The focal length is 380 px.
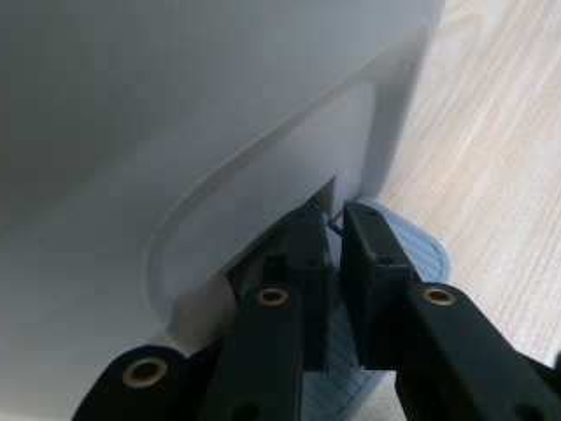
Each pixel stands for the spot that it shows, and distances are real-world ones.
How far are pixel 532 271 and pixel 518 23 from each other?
0.158 metres

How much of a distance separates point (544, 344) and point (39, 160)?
12.8 centimetres

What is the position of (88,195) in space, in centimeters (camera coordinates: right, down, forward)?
(-2.5, -0.2, 5.1)

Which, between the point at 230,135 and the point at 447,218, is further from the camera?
the point at 447,218

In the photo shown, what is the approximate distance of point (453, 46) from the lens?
0.195 meters

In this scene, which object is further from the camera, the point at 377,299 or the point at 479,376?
the point at 377,299

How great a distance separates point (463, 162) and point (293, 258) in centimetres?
10.4

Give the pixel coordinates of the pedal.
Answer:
(416, 255)

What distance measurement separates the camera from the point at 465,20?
209mm

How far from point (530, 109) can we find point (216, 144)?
0.530ft

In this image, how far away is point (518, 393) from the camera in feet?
0.139

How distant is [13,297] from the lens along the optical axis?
52 mm

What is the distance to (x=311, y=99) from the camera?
71 millimetres

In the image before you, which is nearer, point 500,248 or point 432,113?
point 500,248

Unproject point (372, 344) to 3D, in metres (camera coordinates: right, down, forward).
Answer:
(0.018, 0.026, 0.073)

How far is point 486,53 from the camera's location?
0.621ft

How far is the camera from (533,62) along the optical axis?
18.2 cm

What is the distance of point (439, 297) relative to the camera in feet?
0.213
